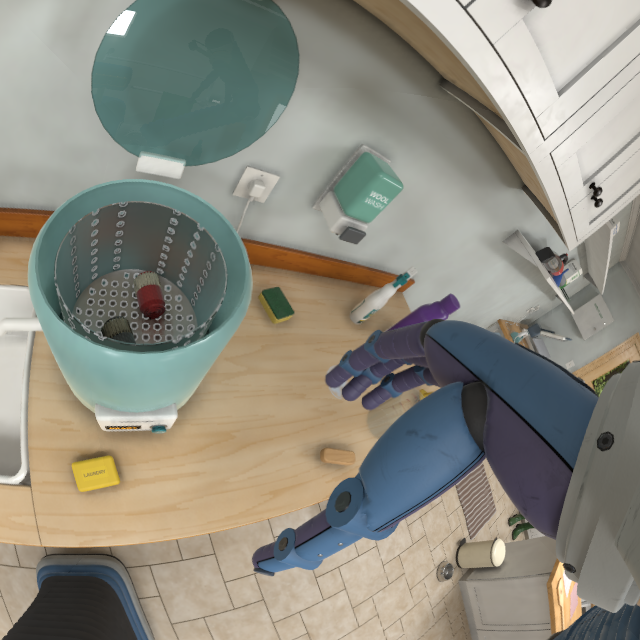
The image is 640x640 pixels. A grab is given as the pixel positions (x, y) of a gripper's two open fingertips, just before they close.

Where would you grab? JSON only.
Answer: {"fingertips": [[333, 445], [335, 471]]}

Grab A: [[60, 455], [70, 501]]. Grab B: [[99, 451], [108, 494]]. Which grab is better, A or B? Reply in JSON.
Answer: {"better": "B", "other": "misses"}

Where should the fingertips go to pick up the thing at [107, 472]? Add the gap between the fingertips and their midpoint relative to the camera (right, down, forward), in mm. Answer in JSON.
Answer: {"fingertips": [[91, 453], [103, 494]], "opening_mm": 76, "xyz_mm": [-395, 272, 368]}

